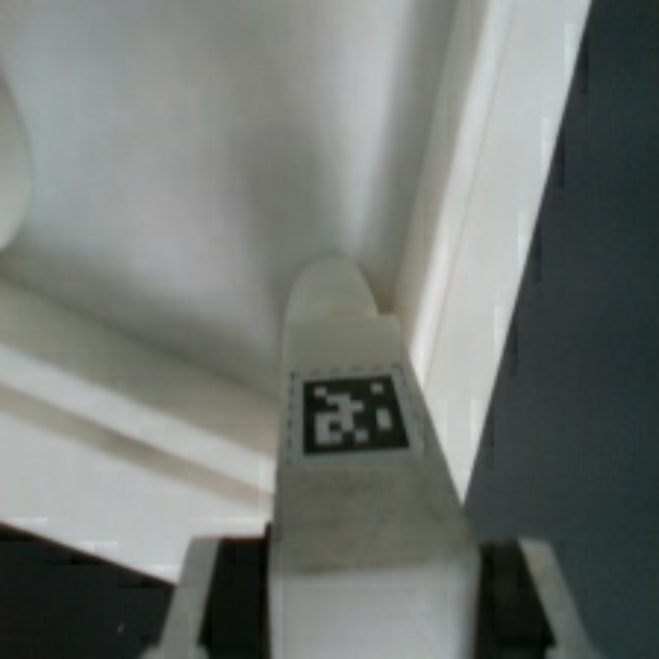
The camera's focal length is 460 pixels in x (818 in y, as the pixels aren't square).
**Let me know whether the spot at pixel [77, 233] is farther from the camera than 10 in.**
No.

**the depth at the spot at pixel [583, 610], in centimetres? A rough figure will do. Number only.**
20

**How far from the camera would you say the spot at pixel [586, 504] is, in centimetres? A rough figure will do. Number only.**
19

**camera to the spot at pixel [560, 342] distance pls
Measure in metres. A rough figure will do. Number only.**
0.18

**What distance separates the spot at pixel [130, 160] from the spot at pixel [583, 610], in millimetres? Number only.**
207

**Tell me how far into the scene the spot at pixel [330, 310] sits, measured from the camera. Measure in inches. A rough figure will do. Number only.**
5

